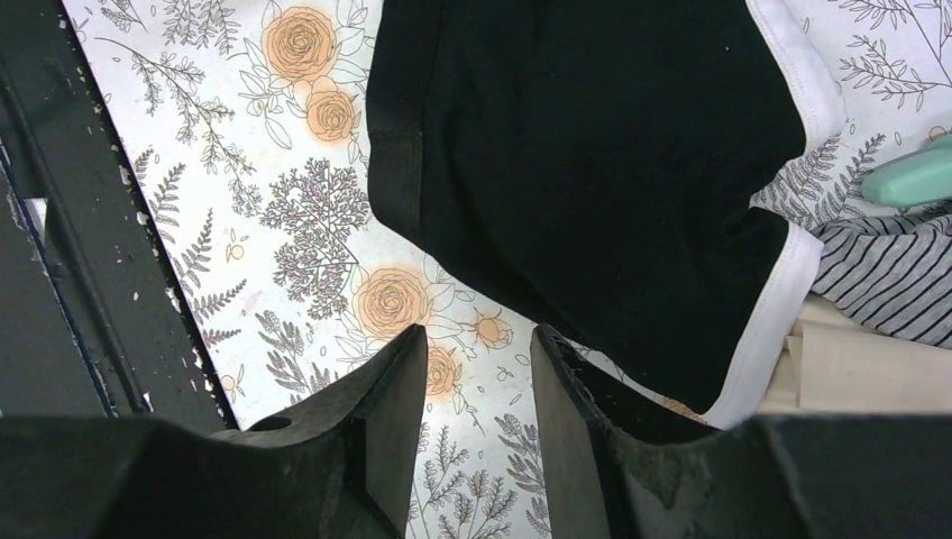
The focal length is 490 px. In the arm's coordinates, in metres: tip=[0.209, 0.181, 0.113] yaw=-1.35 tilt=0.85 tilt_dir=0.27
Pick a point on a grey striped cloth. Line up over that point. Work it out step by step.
Grey striped cloth: pixel (884, 277)
Where the gripper would land: (492, 304)
Offset right in the image ≈ 0.172 m
Offset up in the image ≈ 0.014 m
Image right, in the arm's axes = (cos(yaw), sin(yaw)) = (cos(-1.35), sin(-1.35)) = (0.219, -0.976)
Image up, in the arm's axes = (-sin(yaw), cos(yaw)) = (0.976, 0.219)
Move = offset right × image right + offset up × image up = 0.172 × (0.219, -0.976) + 0.014 × (0.976, 0.219) = (0.051, -0.165) m
Target = tip + move = (0.209, 0.181) + (0.051, -0.165) = (0.260, 0.016) m
Distance to move = √(0.051² + (-0.165)²) = 0.173 m
Lined up already (within 0.02 m)? 0.173 ≥ 0.02, so no
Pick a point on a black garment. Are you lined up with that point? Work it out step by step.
Black garment: pixel (586, 126)
Where the gripper would land: (492, 304)
Offset right in the image ≈ 0.049 m
Offset up in the image ≈ 0.090 m
Image right, in the arm's axes = (cos(yaw), sin(yaw)) = (cos(-1.35), sin(-1.35)) = (0.219, -0.976)
Image up, in the arm's axes = (-sin(yaw), cos(yaw)) = (0.976, 0.219)
Move = offset right × image right + offset up × image up = 0.049 × (0.219, -0.976) + 0.090 × (0.976, 0.219) = (0.099, -0.028) m
Target = tip + move = (0.209, 0.181) + (0.099, -0.028) = (0.308, 0.153) m
Distance to move = √(0.099² + (-0.028)²) = 0.103 m
Lined up (within 0.02 m)? 0.103 ≥ 0.02, so no
